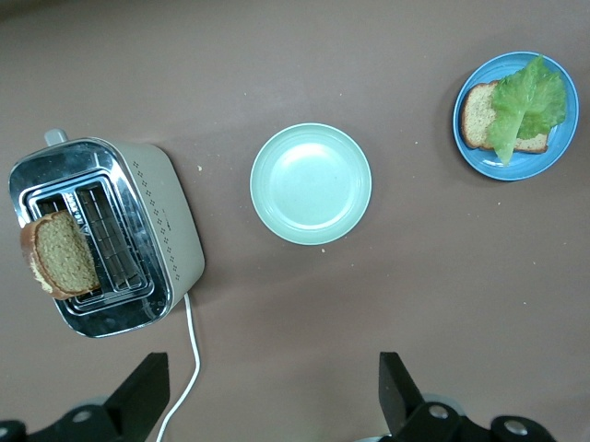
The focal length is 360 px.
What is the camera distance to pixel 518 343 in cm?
65.3

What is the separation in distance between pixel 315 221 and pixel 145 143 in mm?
316

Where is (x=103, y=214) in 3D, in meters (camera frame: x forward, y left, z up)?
(0.461, 0.253, 0.014)

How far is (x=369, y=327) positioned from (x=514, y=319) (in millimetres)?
266

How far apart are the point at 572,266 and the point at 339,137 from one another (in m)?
0.473

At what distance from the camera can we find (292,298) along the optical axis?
643mm

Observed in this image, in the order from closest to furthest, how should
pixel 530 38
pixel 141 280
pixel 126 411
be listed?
pixel 126 411 → pixel 141 280 → pixel 530 38

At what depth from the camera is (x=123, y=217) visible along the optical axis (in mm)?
433

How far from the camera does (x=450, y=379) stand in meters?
0.668

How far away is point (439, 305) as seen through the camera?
2.108 ft

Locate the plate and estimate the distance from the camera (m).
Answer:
(515, 170), 0.587 m

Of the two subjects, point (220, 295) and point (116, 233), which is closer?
point (116, 233)

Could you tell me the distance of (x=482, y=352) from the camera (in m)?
0.657

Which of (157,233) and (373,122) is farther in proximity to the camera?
(373,122)

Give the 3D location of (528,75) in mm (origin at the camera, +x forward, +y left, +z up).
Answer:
(531, -346, 224)

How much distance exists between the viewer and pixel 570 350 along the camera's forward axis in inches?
25.74

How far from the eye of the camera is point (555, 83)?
541mm

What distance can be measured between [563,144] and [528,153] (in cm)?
5.0
